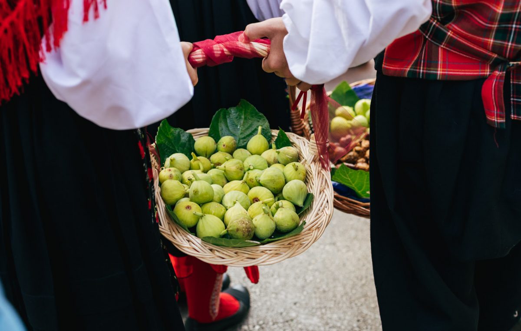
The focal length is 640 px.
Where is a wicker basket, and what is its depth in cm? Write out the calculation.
Position in the image: (269, 249)
Endpoints: (177, 247), (331, 194)
Size in pixels = sqrt((331 - 177)**2 + (247 - 194)**2) = 163 px
Actual size ~ 27.3 cm
Depth = focal length * actual size / size in pixels = 640 * 27.3 / 163 = 107.2 cm
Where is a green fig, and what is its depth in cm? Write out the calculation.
Position in the image: (264, 224)
Endpoints: (263, 239), (265, 206)
Size in pixels = sqrt((265 - 263)**2 + (239 - 206)**2) = 33 px
Actual size ~ 5.6 cm
Depth = focal length * actual size / size in pixels = 640 * 5.6 / 33 = 108.6 cm
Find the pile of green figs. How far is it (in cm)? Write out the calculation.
Position in the image: (235, 188)
Endpoints: (159, 184), (307, 191)
Size in pixels = sqrt((307 - 159)**2 + (191 - 184)**2) = 148 px
Actual size ~ 26.4 cm
Depth = focal length * actual size / size in pixels = 640 * 26.4 / 148 = 114.2 cm
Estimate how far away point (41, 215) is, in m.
0.861
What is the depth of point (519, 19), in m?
0.857
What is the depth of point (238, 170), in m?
1.190
